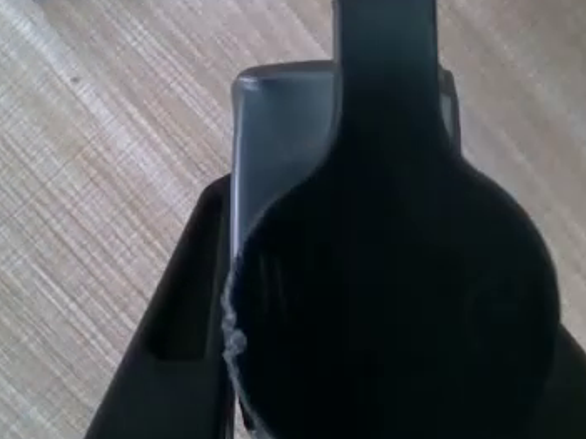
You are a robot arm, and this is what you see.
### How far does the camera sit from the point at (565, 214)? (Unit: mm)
226 mm.

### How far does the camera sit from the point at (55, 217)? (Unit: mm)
209 mm.

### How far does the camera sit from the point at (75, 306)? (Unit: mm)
211 mm.

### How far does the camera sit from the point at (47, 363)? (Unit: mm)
212 mm.

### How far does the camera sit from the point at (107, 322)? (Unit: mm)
213 mm.

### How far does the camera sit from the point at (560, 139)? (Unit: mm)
225 mm.

